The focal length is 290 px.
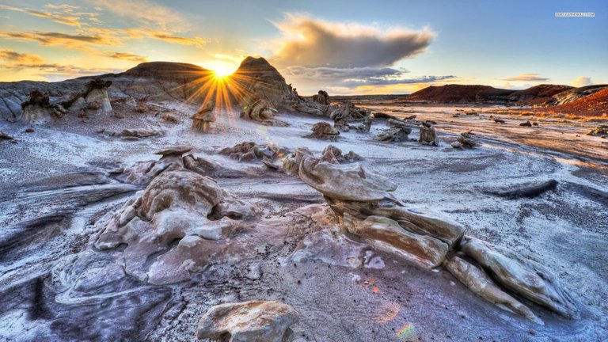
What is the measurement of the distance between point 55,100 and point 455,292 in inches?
1176

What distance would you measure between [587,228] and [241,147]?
13.2m

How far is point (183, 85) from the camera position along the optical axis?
34531 millimetres

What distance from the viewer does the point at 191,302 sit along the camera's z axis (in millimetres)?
4441

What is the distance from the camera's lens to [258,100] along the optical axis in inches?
1188

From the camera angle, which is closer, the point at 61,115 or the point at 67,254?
the point at 67,254

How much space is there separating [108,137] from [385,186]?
16712 millimetres

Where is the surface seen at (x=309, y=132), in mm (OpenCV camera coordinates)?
(480, -3107, 23297)

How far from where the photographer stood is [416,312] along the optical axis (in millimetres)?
4363

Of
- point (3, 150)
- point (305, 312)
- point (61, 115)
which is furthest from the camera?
point (61, 115)

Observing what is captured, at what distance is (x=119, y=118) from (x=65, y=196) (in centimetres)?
1304

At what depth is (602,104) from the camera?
48.2 m

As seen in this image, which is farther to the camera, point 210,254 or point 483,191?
point 483,191

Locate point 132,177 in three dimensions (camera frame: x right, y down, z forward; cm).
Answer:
(-635, 25, 1066)

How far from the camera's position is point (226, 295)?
4.61 meters

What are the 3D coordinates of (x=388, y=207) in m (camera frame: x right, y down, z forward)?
(1.81, 0.79, 6.18)

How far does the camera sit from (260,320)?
3.43 meters

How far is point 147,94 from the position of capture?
30.7 m

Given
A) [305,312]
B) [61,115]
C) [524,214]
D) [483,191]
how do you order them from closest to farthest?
[305,312] < [524,214] < [483,191] < [61,115]

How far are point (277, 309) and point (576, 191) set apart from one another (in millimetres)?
12529

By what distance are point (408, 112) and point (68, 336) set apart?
60183 mm

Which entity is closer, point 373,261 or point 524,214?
point 373,261

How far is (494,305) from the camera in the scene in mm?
4531
